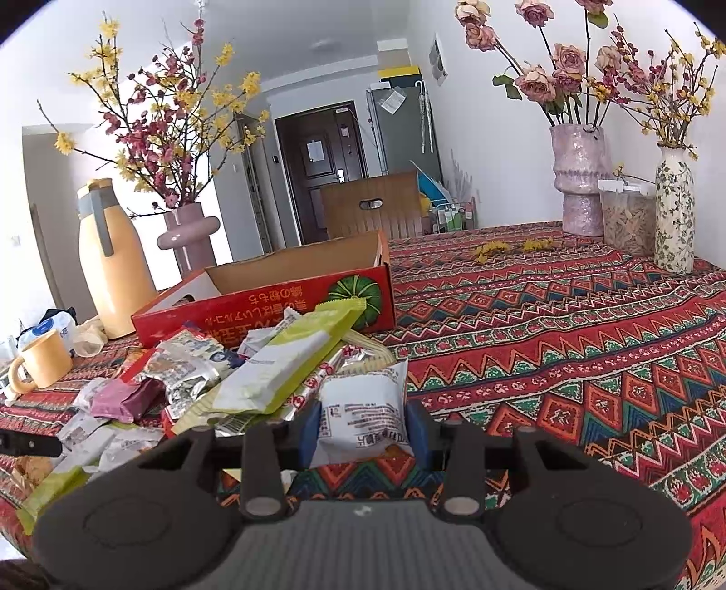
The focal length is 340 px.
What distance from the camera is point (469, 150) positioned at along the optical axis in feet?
5.918

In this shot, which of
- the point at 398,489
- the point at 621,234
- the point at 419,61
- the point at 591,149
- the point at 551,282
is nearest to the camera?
the point at 398,489

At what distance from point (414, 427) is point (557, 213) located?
3.666 feet

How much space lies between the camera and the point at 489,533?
0.047 metres

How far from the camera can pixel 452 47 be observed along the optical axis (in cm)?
141.8

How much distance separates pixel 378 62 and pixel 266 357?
15.137ft

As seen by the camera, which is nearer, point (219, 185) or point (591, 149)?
point (591, 149)

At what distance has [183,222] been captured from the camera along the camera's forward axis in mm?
609

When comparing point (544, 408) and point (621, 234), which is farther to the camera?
point (621, 234)

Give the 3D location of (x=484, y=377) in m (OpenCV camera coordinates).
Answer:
(0.091, 0.038, 0.243)

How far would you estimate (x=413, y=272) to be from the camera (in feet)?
1.697

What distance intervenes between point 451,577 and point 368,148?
16.114 ft

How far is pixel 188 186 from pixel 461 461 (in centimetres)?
73.0

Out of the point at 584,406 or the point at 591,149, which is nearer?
the point at 584,406

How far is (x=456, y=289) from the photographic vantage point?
0.421m

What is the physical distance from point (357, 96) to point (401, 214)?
144.05 inches

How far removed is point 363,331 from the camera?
349 millimetres

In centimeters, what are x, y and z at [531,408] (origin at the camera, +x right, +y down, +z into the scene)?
(11.1, 5.4, 20.1)

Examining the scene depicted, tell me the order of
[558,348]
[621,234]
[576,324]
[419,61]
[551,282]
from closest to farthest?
[558,348], [576,324], [551,282], [621,234], [419,61]

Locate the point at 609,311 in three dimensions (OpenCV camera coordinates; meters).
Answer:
(0.260, -0.018, 0.290)

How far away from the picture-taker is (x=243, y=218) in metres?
3.141

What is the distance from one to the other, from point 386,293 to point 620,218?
45.1 cm

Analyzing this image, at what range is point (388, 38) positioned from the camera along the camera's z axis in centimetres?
271.3
